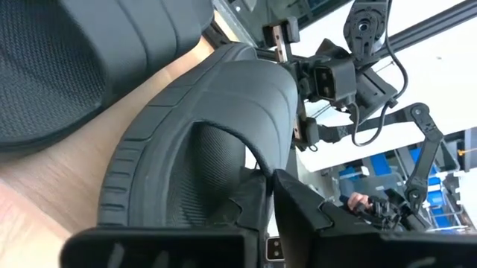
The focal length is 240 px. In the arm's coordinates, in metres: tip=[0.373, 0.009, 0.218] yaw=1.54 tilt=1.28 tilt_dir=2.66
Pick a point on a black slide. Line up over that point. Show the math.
Black slide: pixel (85, 48)
Going straight down, the gripper lands at: (39, 253)
Error right in the image ≈ -0.078 m, ignoring height (the point only appears right of the landing spot because of the viewpoint)
Error up in the image ≈ 0.032 m
Image right, in the arm's axes = (cos(yaw), sin(yaw)) = (cos(1.54), sin(1.54)) = (0.031, 1.000)
Image up, in the arm's axes = (-sin(yaw), cos(yaw)) = (-1.000, 0.031)
Move = error right · image right + error up · image up = -0.078 · (0.031, 1.000) + 0.032 · (-1.000, 0.031) = (-0.034, -0.077) m
New position = tip + move = (0.373, 0.009) + (-0.034, -0.077) = (0.339, -0.068) m
Length of the move = √((-0.034)² + (-0.077)²) = 0.084 m
Already lined up (within 0.02 m)? 0.084 ≥ 0.02, so no
